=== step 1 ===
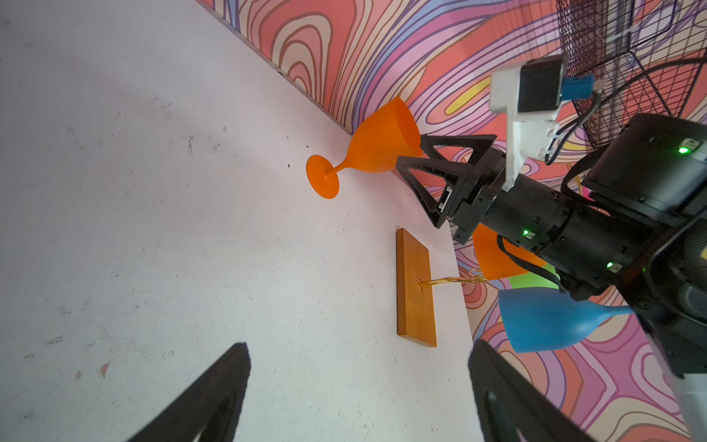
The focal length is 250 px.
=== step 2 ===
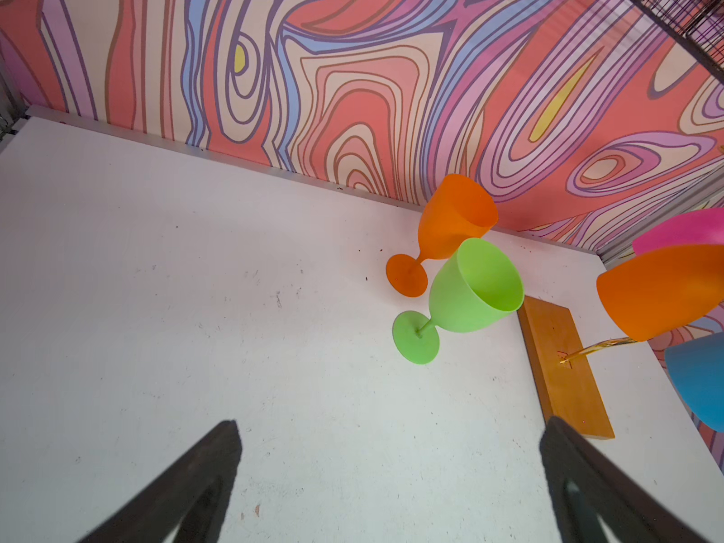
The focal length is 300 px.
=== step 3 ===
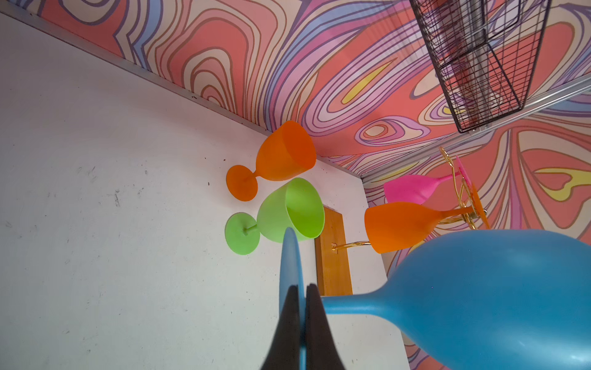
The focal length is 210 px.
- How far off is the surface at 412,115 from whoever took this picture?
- 64.1 cm
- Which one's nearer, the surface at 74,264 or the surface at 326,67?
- The surface at 74,264
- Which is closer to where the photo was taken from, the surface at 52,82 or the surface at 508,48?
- The surface at 52,82
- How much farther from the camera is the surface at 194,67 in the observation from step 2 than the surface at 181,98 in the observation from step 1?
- 13.2 cm
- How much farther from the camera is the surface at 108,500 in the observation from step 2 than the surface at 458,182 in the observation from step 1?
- 3.9 cm
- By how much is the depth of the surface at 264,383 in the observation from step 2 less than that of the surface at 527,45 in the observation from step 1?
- 10.8 cm
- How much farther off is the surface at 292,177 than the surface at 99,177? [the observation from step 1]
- 17.0 cm
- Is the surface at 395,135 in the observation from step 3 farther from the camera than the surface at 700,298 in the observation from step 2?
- Yes
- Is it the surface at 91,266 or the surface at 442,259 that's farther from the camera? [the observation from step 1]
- The surface at 442,259
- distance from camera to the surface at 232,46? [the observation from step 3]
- 38.3 cm
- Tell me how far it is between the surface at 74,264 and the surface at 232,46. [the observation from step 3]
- 37.8 cm
